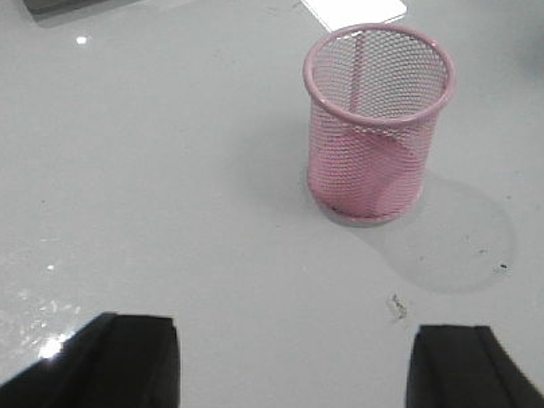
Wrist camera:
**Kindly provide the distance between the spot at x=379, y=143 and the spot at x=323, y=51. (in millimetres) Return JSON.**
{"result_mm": 72}

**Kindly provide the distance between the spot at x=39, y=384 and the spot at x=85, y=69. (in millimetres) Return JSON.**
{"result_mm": 491}

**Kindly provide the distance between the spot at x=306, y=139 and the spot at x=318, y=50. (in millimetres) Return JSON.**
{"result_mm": 101}

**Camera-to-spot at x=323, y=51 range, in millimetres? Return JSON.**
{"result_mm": 408}

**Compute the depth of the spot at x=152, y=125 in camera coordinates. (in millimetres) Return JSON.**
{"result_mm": 506}

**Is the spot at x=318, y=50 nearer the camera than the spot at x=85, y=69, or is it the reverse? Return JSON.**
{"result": "spot at x=318, y=50"}

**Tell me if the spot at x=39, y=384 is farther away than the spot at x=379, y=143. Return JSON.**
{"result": false}

